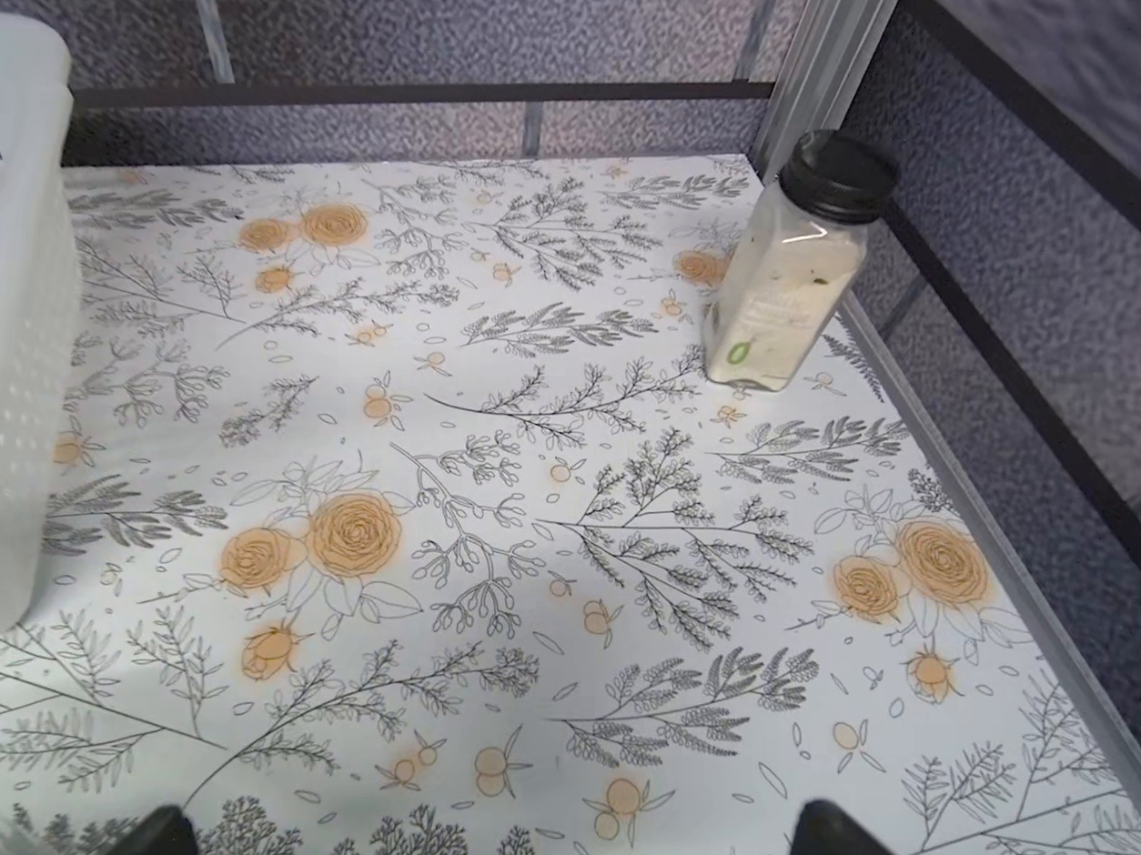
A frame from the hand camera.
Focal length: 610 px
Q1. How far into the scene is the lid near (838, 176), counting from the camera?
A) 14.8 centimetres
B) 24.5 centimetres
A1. B

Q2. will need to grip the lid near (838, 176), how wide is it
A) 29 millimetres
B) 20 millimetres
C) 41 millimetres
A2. C

